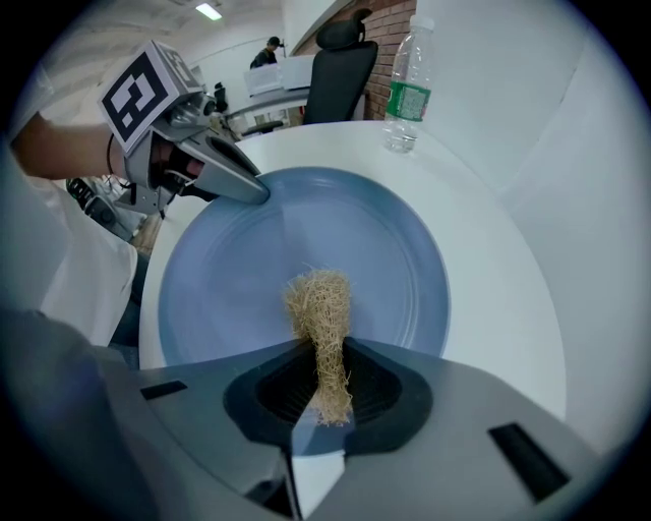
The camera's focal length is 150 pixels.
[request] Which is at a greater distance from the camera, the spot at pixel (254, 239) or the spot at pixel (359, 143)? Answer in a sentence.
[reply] The spot at pixel (359, 143) lies farther out.
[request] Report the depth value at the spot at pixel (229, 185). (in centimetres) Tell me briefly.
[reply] Somewhere near 12.4 centimeters.
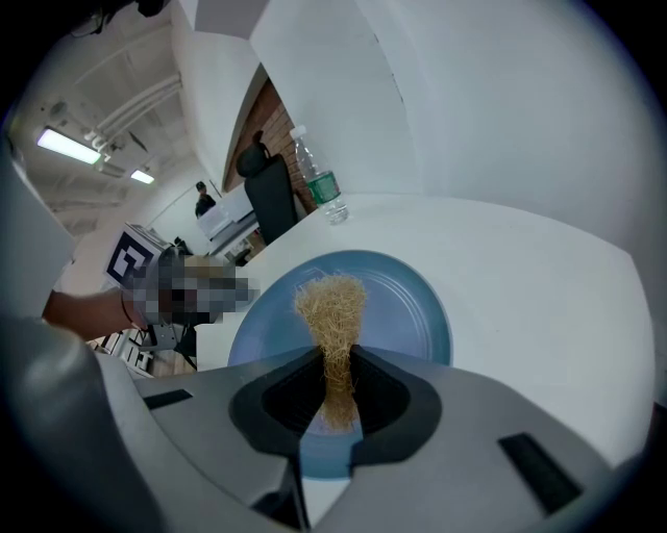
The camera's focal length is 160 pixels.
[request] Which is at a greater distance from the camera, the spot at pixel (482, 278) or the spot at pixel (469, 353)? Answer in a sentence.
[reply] The spot at pixel (482, 278) lies farther out.
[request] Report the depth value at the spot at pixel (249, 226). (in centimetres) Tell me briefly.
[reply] Somewhere near 101.2 centimeters.
